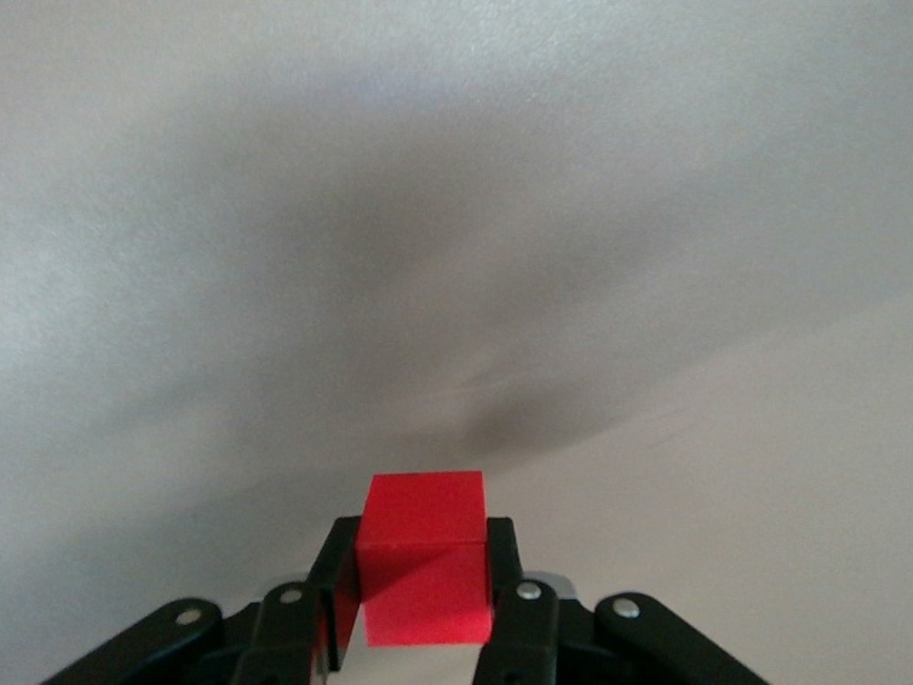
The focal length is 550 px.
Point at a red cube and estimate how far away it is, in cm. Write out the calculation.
Location: (422, 531)
Opposite edges: (420, 474), (425, 644)
Size in pixels = sqrt((425 - 420)^2 + (644 - 474)^2) = 170 px
Physical size ≈ 4.6 cm
Depth = focal length * physical size / size in pixels = 550 * 4.6 / 170 = 14.9 cm
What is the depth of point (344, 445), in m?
0.216
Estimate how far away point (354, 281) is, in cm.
19.0
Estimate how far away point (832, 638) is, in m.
0.275
